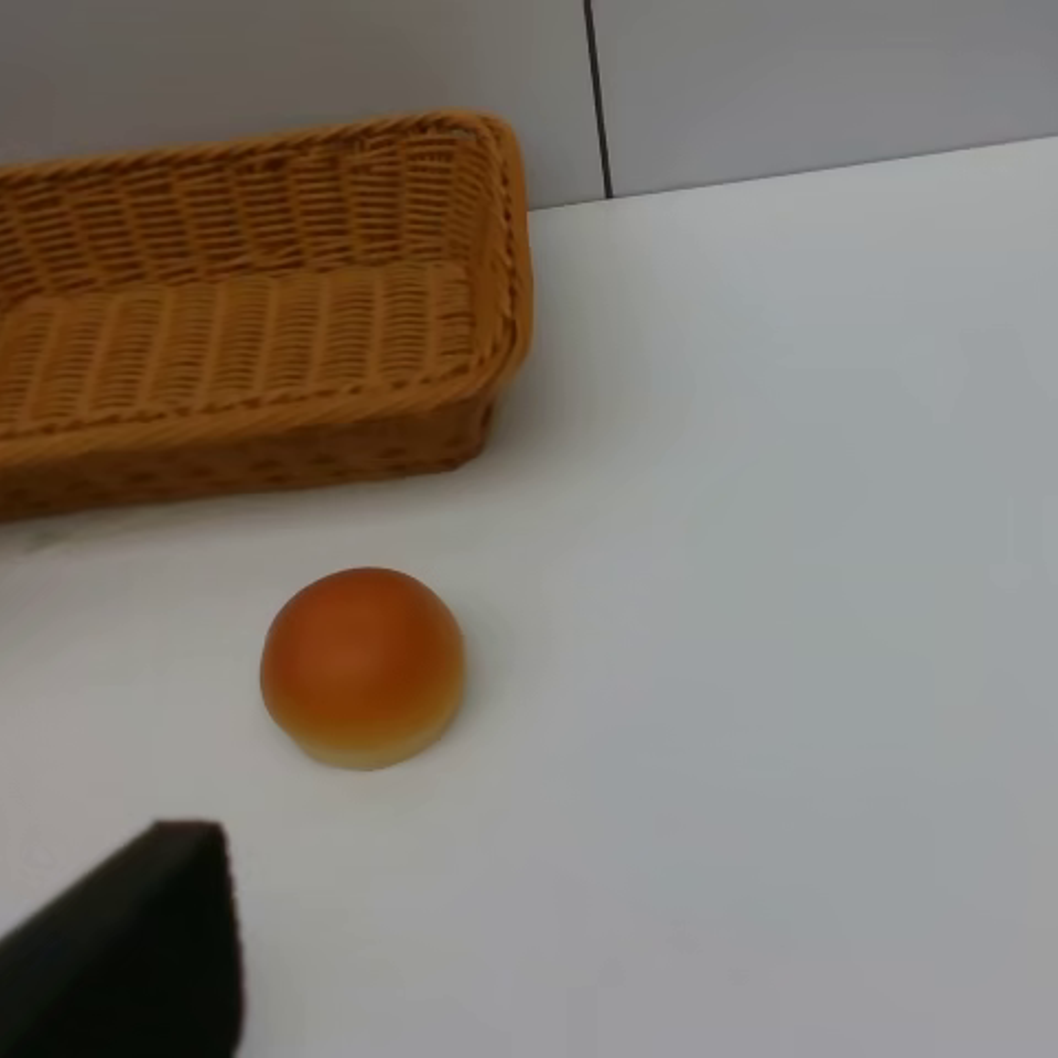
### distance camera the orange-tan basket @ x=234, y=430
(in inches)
It's roughly 18.8 inches from the lens.

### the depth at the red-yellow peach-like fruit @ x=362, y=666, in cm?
The camera is 42.2 centimetres from the red-yellow peach-like fruit @ x=362, y=666.

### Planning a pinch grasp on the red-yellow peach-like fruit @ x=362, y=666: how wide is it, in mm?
66 millimetres wide.

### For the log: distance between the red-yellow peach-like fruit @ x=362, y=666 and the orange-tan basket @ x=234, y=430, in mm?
Best guess: 112 millimetres.

